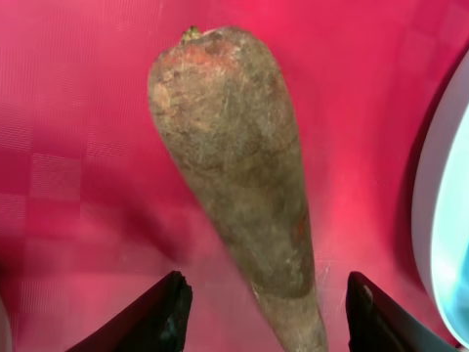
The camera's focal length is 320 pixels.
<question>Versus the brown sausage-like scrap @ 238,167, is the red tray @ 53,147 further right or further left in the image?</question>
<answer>left</answer>
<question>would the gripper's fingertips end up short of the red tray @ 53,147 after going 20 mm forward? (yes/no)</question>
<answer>no</answer>
